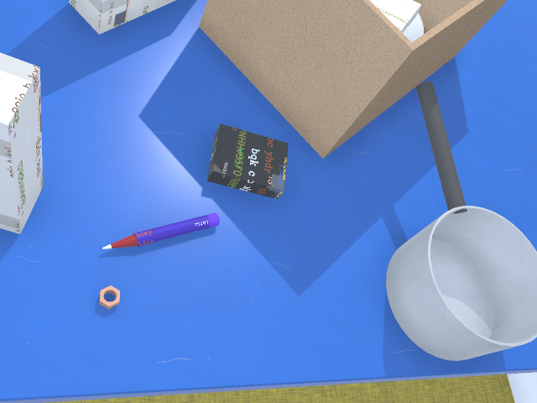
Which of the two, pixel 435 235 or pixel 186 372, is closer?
pixel 186 372

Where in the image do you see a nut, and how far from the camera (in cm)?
(112,291), 55.4 cm

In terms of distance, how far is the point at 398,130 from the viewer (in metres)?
0.81

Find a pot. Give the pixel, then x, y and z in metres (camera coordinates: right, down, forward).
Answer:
[464,269], at (0.265, 0.093, 0.730)

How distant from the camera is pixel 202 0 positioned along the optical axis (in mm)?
794

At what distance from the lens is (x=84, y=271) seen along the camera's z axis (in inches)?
22.03

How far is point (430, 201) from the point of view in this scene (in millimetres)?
771

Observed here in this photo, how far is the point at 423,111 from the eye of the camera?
27.19 inches

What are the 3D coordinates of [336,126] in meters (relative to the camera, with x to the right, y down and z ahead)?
(0.087, -0.096, 0.686)

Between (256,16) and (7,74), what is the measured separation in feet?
1.17

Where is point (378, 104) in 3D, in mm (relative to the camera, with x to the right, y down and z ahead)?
(144, -127, 706)

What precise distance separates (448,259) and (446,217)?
8.6cm

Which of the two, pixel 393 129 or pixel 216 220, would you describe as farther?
pixel 393 129

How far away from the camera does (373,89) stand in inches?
24.22

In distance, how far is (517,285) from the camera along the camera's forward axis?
0.69 meters

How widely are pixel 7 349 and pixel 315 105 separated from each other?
1.454ft

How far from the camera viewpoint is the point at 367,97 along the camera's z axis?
627 mm

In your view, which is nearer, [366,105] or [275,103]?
[366,105]

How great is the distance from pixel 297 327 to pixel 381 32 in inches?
13.24
